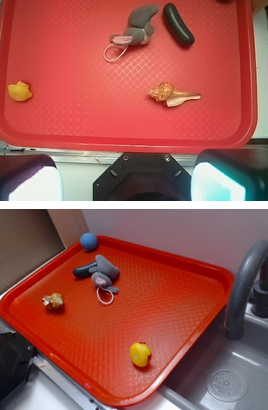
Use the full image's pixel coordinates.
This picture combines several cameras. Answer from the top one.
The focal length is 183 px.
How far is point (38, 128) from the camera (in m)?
0.29
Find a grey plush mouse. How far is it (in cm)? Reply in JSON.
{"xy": [137, 28], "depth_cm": 27.7}
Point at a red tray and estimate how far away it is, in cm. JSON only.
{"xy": [62, 120], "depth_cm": 29.6}
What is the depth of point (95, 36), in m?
0.31
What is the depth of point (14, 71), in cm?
30.1
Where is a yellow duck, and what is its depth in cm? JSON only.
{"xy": [20, 91], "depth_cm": 28.5}
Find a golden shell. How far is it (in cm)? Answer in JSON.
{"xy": [171, 93], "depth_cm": 28.0}
